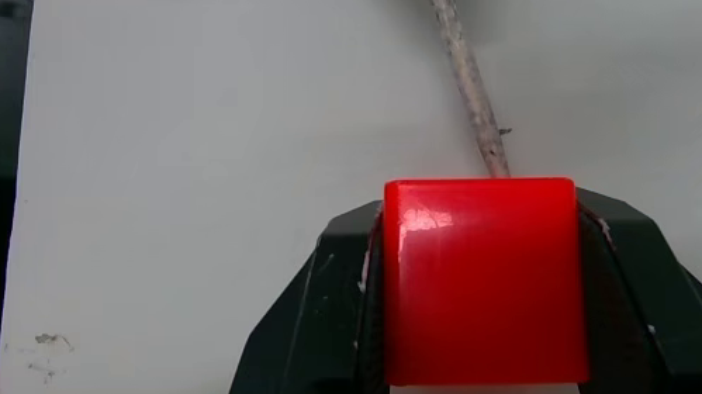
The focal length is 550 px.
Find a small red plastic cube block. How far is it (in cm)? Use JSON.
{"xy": [481, 252], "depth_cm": 8.0}
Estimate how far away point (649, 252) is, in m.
0.07
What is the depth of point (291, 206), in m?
0.11
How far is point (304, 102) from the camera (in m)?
0.12
